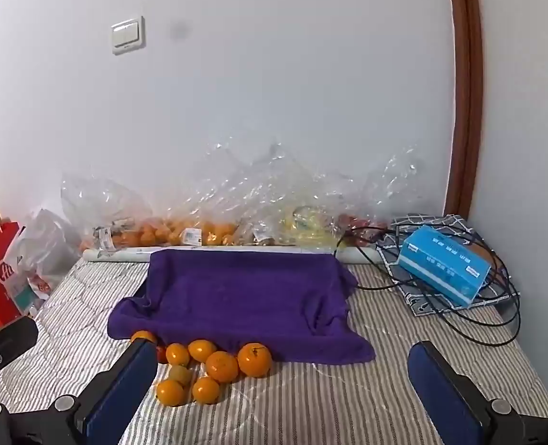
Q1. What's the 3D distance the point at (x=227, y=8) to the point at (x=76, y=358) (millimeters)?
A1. 733 millimeters

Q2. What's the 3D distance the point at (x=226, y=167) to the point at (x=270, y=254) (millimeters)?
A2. 238 millimeters

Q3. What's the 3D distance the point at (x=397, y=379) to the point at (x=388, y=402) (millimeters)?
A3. 40 millimeters

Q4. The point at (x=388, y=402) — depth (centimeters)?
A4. 28.1 centimeters

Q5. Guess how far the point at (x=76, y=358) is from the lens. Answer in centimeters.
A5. 35.1 centimeters

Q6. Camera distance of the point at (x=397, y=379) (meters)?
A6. 0.311 meters

